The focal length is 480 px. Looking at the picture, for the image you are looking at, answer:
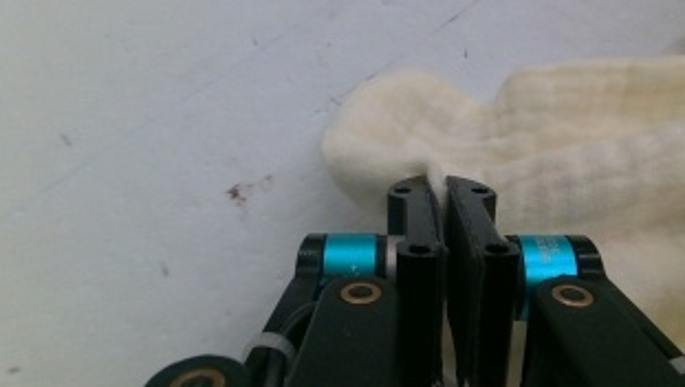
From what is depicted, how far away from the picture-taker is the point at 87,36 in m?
0.174

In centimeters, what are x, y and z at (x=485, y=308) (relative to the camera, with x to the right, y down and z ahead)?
(2.3, 1.9, 7.6)

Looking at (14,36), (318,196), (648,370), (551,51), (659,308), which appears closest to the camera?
(648,370)

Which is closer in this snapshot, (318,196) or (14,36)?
(318,196)

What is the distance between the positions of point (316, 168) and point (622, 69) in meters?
0.092

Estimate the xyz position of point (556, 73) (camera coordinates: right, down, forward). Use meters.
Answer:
(0.062, -0.035, 0.132)

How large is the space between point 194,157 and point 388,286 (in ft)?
0.297

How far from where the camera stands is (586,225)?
0.104 metres

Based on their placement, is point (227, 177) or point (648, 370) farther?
point (227, 177)

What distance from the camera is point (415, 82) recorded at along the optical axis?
141 millimetres

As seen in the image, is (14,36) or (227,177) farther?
(14,36)

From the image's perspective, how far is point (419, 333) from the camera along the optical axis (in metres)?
0.080

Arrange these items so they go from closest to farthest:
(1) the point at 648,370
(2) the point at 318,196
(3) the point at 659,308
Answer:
(1) the point at 648,370, (3) the point at 659,308, (2) the point at 318,196

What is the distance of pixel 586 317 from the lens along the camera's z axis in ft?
0.208

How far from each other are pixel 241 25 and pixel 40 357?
11.6cm

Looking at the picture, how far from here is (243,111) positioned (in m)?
0.152

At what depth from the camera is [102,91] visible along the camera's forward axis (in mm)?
160

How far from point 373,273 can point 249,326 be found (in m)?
0.048

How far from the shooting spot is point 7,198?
5.61 inches

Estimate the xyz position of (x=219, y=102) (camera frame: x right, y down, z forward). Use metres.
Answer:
(-0.038, -0.029, 0.154)

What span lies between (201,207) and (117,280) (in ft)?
0.090

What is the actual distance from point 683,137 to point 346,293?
3.76 inches

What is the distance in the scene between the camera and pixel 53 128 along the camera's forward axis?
15.4cm
